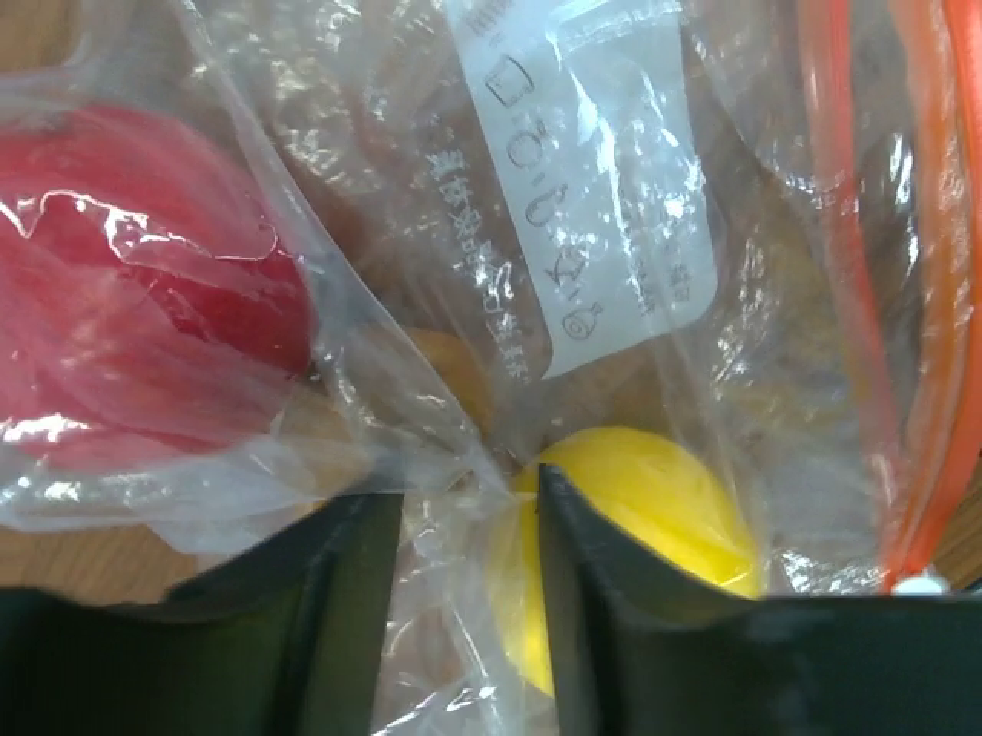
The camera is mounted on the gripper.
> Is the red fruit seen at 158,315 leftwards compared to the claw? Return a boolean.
true
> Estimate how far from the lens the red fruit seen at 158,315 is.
128 mm
